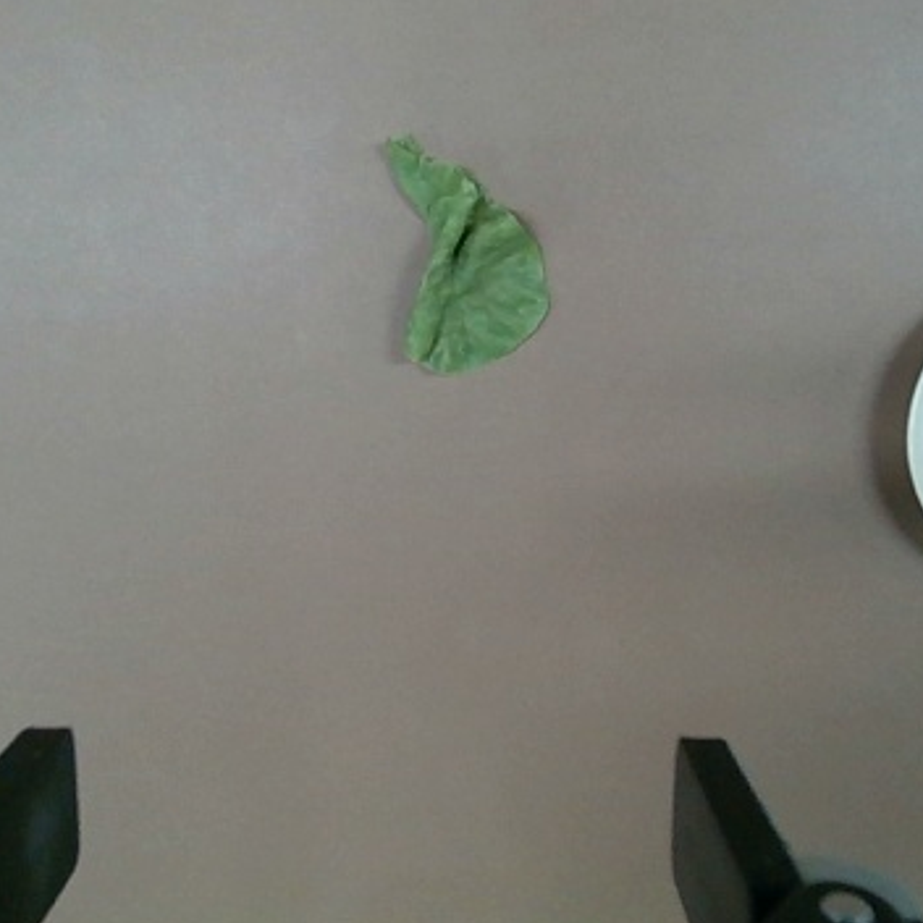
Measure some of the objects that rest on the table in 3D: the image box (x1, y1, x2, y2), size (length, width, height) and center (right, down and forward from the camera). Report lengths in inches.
- green leaf: [388, 136, 548, 375]; [5.6, 3.5, 0.7]; [0.2, -5.0, 24.1] in

